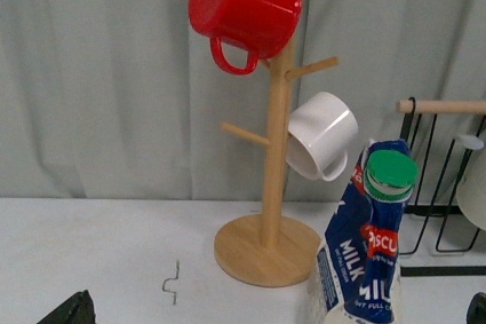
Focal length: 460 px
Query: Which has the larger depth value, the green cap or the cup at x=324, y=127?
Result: the cup
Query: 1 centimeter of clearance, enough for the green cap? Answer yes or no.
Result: no
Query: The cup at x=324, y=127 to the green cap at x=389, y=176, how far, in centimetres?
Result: 20.0 centimeters
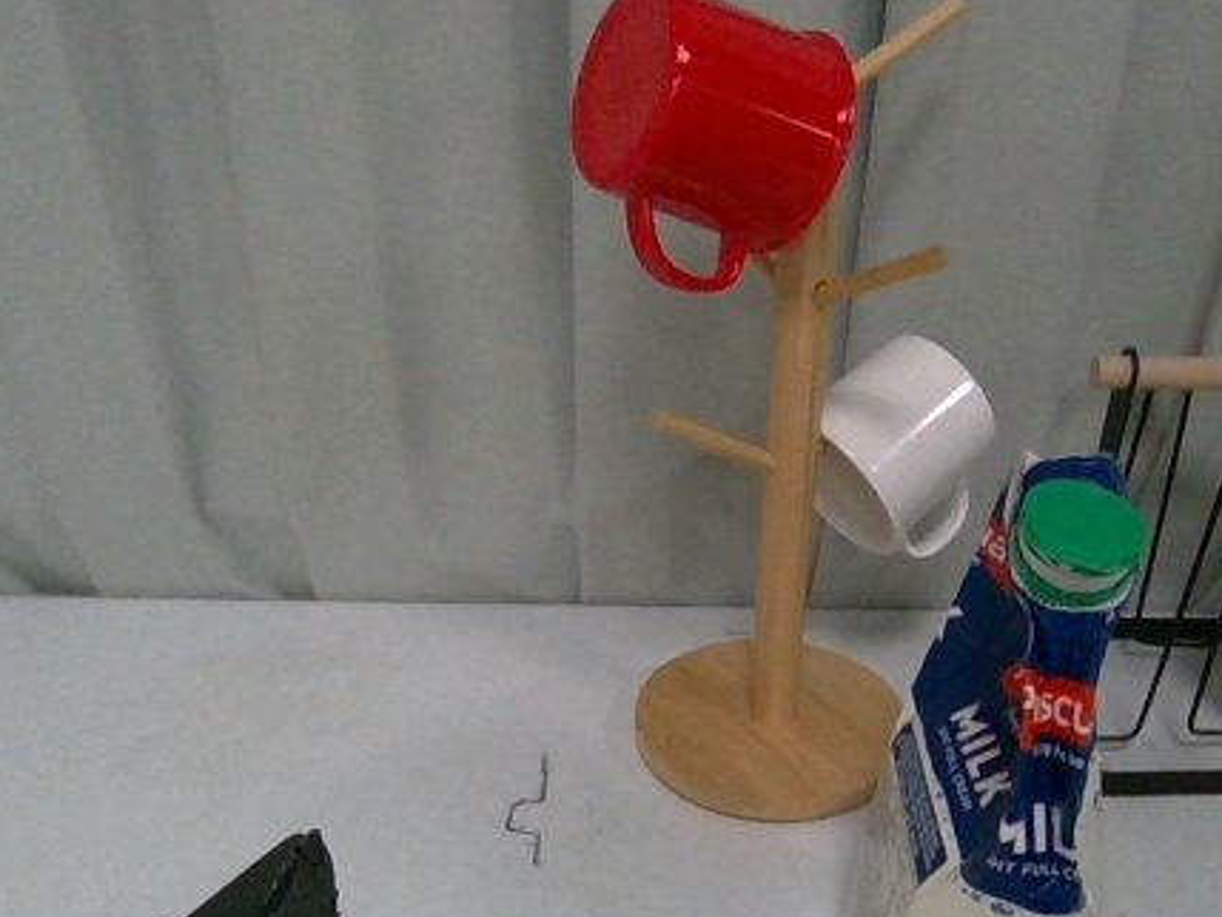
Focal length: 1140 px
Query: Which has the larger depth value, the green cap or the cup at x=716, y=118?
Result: the cup
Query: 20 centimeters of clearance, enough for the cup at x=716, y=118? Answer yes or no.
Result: yes
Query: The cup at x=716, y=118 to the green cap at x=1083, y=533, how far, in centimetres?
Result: 17.0 centimeters
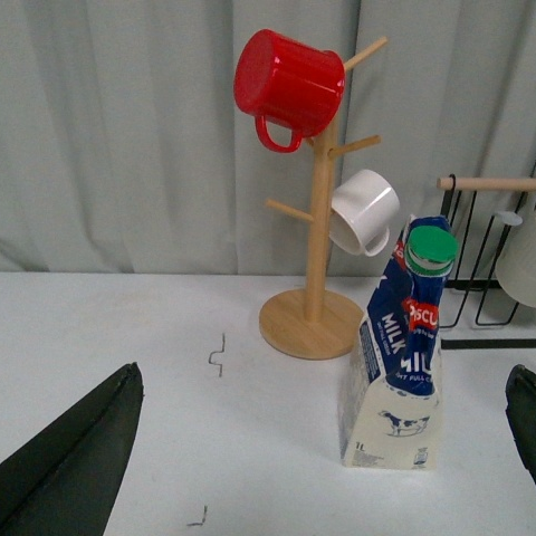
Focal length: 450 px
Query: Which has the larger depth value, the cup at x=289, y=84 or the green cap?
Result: the cup
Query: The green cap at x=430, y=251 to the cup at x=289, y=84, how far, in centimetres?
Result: 17.2 centimeters
